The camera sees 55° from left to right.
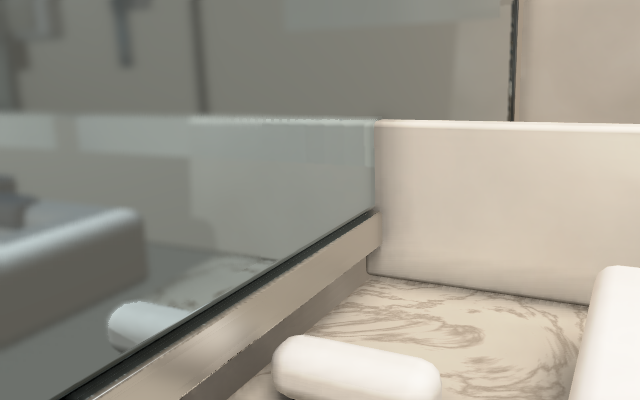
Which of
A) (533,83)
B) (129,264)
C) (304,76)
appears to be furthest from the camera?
(533,83)

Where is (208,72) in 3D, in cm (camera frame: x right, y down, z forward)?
(-7.4, -8.5, 40.6)

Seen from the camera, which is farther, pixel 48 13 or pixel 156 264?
pixel 156 264

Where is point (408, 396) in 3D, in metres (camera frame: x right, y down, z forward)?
(0.059, 0.130, 0.405)

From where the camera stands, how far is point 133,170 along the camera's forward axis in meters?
0.352

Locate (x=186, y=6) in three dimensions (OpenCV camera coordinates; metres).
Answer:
(-0.083, -0.121, 0.382)

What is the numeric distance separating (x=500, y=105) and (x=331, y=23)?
0.776 meters

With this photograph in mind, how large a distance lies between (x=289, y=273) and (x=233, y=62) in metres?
0.180

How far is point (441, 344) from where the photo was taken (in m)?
0.541

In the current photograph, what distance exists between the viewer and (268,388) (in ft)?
1.577

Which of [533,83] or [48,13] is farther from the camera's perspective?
[533,83]

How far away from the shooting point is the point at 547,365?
49.9 cm

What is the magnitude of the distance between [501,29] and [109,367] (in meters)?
1.064

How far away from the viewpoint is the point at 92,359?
1.102ft

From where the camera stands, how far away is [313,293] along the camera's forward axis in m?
0.549

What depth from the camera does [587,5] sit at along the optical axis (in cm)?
159.5

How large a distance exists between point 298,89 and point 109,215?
0.737ft

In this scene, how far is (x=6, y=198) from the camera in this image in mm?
282

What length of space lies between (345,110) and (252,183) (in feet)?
0.565

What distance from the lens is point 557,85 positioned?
5.485ft

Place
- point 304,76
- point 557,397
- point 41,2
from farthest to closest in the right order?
point 304,76 > point 557,397 > point 41,2

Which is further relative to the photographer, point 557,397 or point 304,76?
point 304,76

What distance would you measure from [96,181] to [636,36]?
1.595 m
